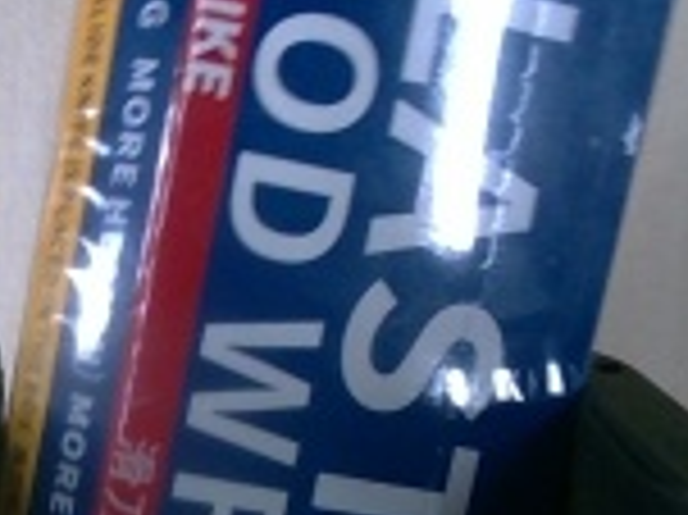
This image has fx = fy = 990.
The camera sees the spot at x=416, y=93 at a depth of seven centimetres.
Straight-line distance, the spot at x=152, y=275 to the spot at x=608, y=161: four centimetres.
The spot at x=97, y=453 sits seven centimetres from the camera.
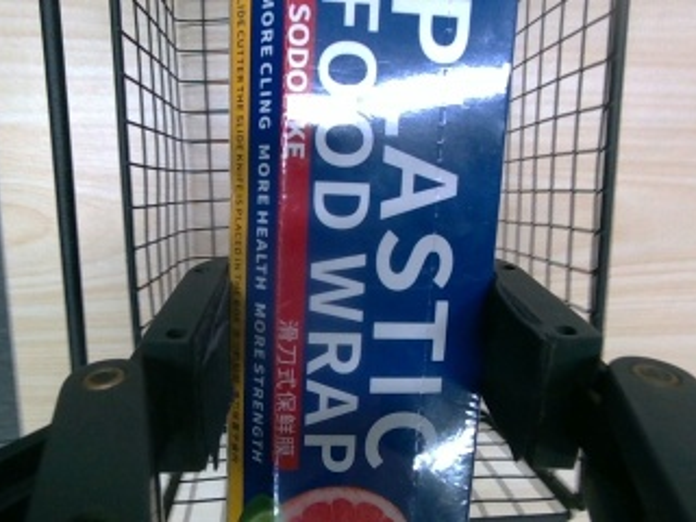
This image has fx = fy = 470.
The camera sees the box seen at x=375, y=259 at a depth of eight centimetres.
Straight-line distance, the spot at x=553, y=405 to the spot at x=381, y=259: three centimetres.
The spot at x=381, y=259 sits eight centimetres from the camera.
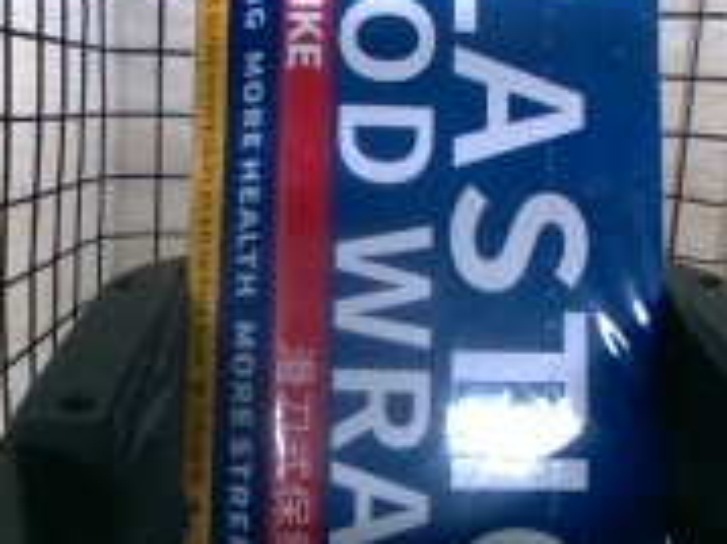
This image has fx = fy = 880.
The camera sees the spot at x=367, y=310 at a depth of eight centimetres.
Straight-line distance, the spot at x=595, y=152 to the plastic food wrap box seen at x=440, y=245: two centimetres.
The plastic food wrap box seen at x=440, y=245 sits eight centimetres from the camera.
